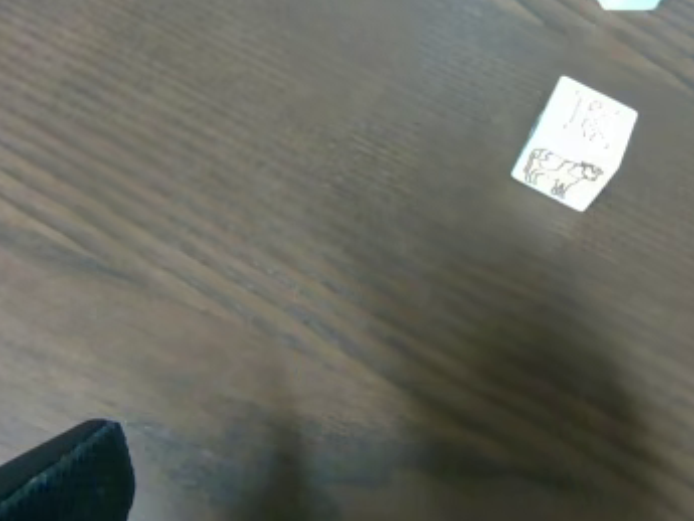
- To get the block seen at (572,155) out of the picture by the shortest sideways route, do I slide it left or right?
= right
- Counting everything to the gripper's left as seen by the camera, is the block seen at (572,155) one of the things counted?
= no
